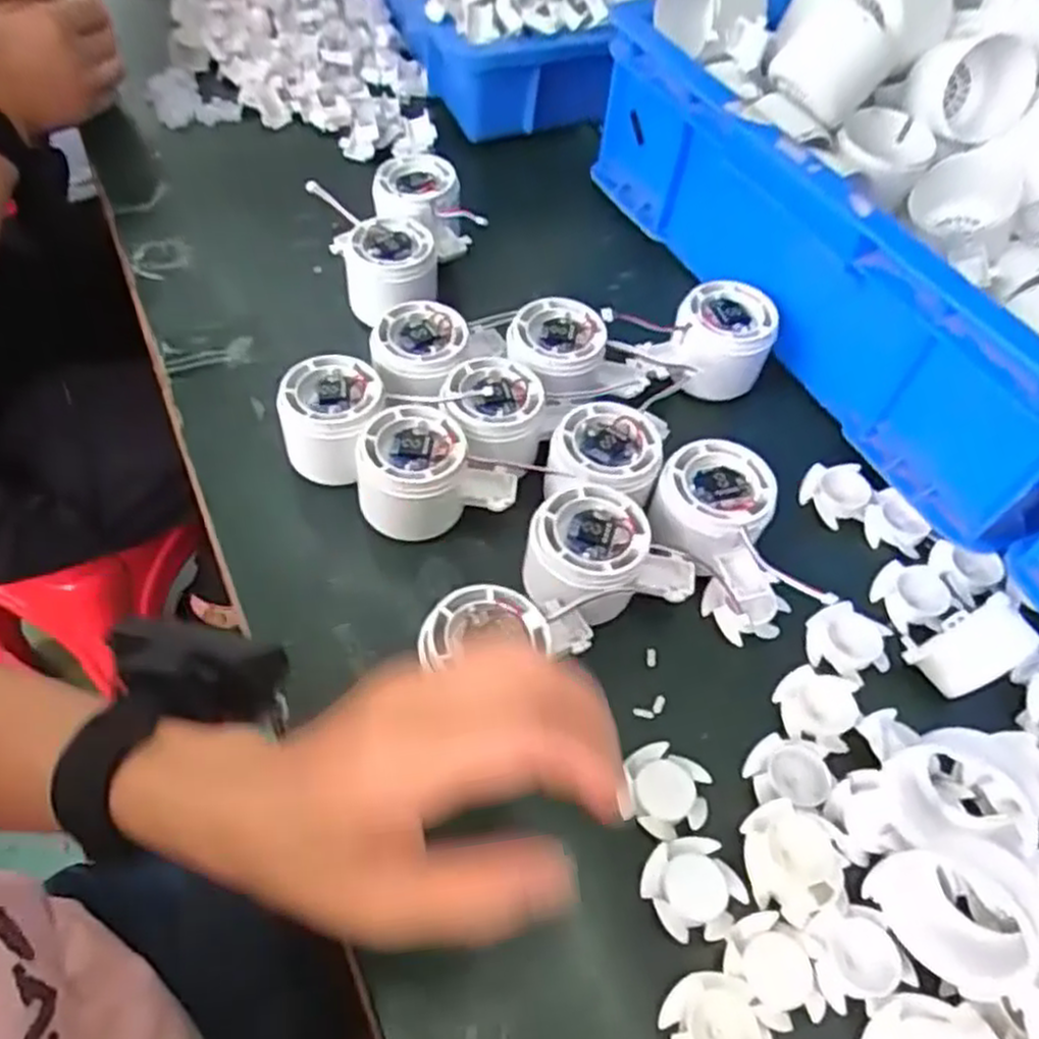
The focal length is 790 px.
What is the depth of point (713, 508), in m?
0.399
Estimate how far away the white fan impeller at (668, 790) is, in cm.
35.7
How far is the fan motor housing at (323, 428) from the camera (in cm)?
44.2
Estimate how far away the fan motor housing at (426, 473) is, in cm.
42.7
